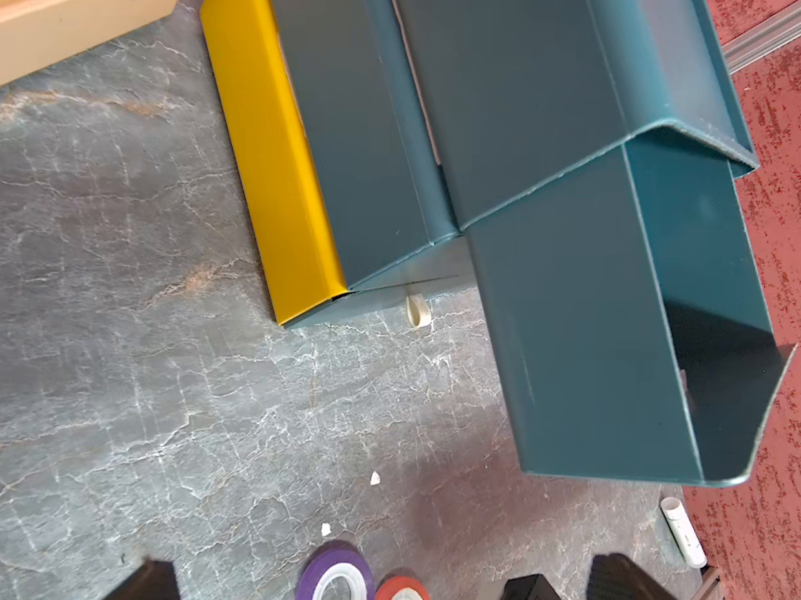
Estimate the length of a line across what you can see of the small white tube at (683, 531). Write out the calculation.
True span ≈ 10.4 cm
Edges: (667, 497), (700, 568)
Span in pixels = √((700 - 667)² + (568 - 497)²) = 78 px
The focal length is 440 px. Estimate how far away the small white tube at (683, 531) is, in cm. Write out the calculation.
Distance from the camera = focal length · true span / span in pixels = 440 · 10.4 / 78 = 58.7 cm
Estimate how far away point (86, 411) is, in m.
0.206
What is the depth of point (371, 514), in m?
0.297
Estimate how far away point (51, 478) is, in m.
0.193
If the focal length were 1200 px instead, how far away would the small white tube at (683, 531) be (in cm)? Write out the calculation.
Distance from the camera = focal length · true span / span in pixels = 1200 · 10.4 / 78 = 160.0 cm
